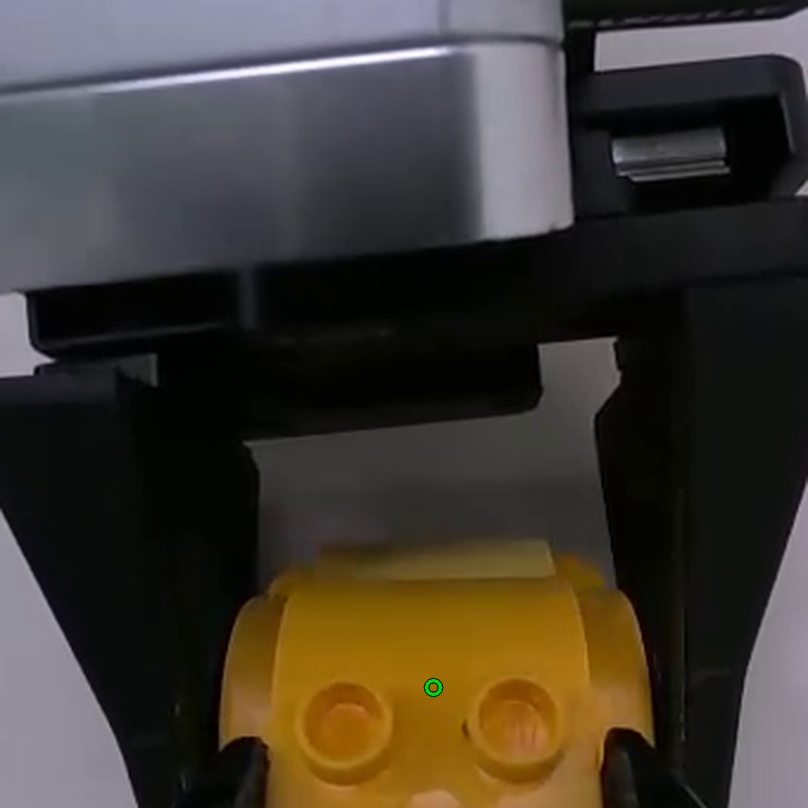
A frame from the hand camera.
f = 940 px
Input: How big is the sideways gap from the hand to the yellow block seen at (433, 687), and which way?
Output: 0.001 m left.
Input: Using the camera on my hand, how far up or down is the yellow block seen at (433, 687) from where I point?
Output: 0.011 m up.
